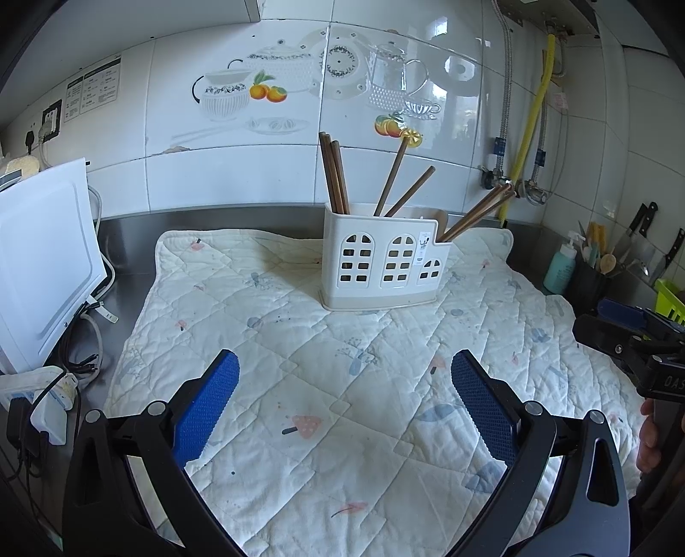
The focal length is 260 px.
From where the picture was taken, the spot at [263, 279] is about 43.1 centimeters away.
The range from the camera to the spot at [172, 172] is 37.8 centimeters.
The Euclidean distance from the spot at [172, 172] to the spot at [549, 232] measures 91.5 centimeters.
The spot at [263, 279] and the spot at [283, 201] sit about 14.7 centimeters from each other.
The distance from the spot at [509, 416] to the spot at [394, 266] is 30.9 centimeters.
